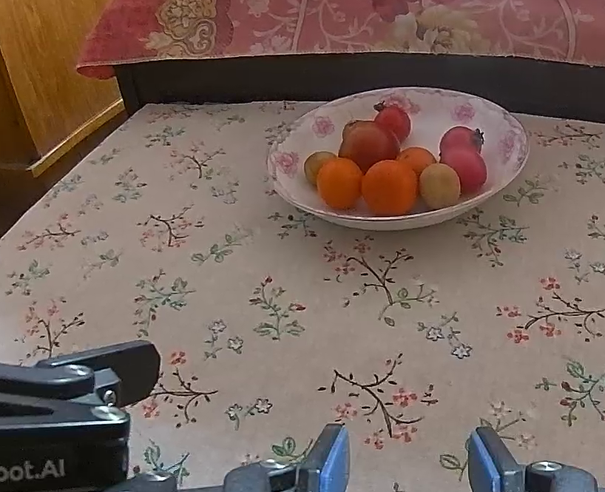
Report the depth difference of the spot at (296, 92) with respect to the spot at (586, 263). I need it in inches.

About 9.0 inches

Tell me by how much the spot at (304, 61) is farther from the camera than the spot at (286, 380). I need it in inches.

About 8.9 inches

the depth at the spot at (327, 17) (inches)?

About 18.8 inches

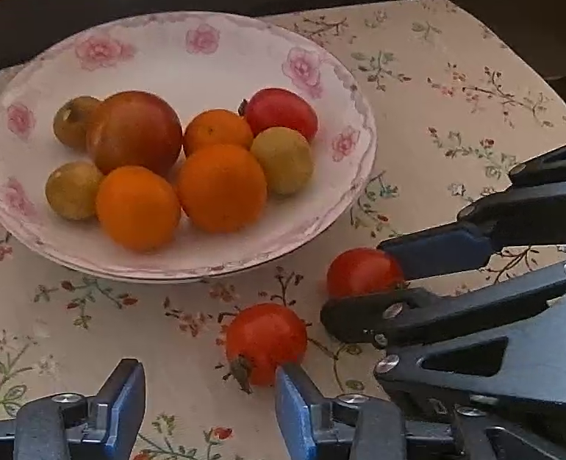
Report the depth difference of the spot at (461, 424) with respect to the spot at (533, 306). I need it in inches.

About -1.3 inches

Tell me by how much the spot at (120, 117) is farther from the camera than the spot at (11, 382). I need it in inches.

About 1.4 inches

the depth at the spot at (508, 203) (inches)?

About 7.0 inches

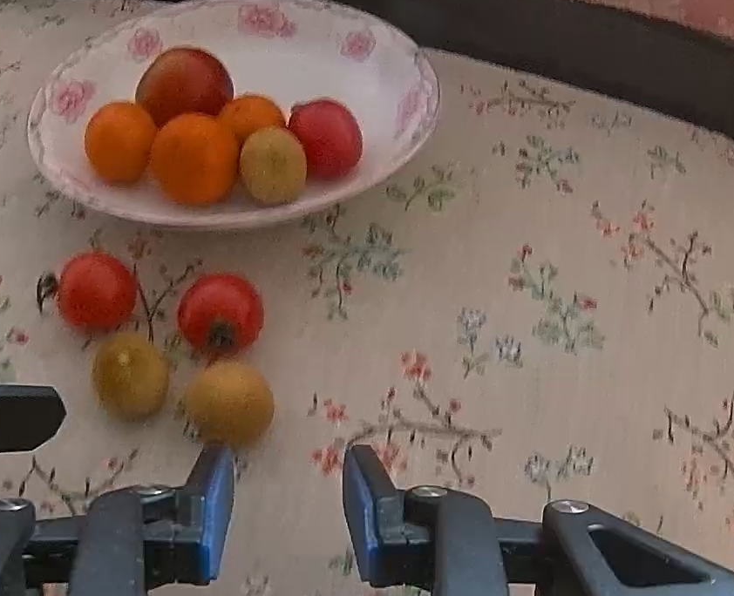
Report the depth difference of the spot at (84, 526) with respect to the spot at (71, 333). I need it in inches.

About -5.4 inches

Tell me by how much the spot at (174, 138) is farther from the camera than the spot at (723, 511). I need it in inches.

About 1.9 inches

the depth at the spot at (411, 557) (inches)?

About 3.8 inches

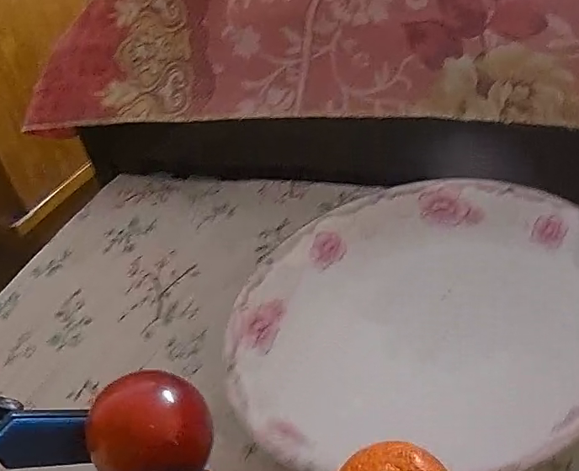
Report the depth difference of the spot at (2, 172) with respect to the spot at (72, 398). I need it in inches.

About 19.7 inches

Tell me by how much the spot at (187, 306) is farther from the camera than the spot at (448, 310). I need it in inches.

About 2.8 inches

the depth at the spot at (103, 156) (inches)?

About 20.6 inches

